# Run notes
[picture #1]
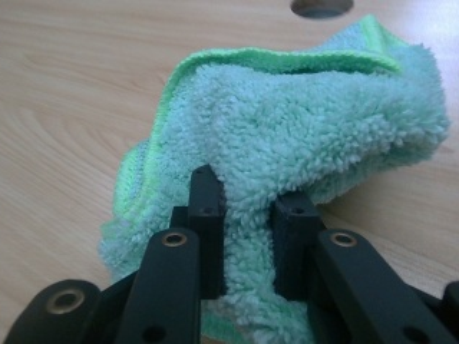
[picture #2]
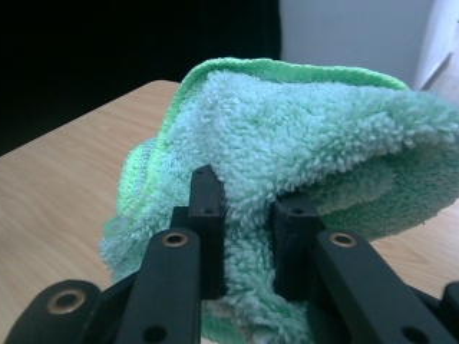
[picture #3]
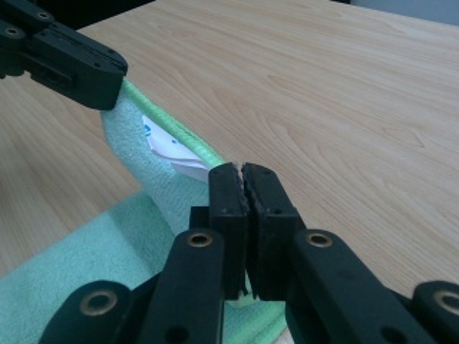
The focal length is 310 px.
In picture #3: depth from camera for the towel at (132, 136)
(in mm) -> 141
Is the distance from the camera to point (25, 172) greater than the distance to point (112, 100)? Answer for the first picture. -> no
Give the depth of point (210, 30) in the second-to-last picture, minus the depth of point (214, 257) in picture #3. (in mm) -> 1297
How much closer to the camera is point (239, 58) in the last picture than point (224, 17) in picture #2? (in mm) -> 1050
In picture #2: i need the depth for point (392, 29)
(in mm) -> 1488
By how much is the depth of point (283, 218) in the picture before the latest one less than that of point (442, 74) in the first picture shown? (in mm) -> 121
